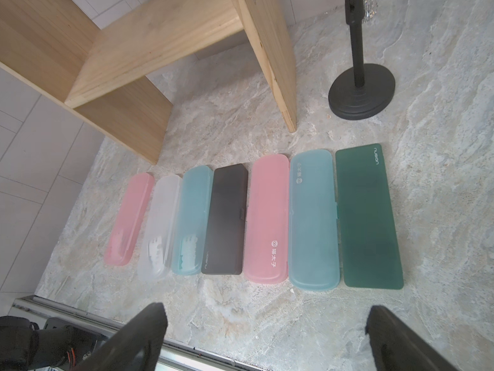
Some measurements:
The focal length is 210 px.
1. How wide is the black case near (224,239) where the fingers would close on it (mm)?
Around 74 millimetres.
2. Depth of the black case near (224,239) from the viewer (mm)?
Around 384 millimetres.
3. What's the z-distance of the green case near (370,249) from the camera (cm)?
Around 28.8 centimetres.
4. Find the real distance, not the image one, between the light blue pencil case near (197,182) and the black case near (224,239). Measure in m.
Around 0.153 metres.
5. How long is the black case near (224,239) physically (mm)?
Around 193 millimetres.
